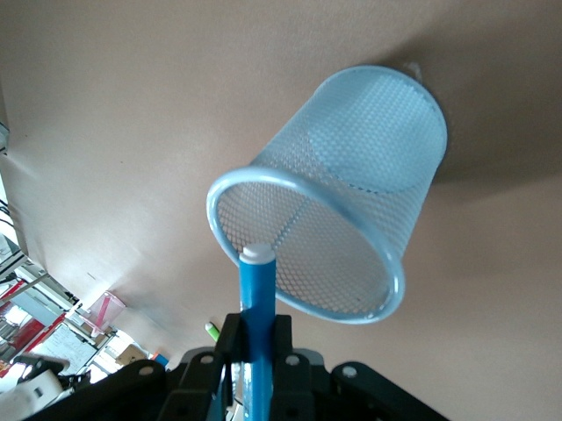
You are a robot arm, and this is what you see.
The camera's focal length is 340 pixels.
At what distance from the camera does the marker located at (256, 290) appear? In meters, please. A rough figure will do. 0.14 meters
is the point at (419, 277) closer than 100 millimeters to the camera nope
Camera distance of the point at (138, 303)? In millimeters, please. 930 millimeters
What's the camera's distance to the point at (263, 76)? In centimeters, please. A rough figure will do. 21 centimeters
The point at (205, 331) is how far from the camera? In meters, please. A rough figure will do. 0.76 meters
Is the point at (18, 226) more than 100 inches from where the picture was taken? nope
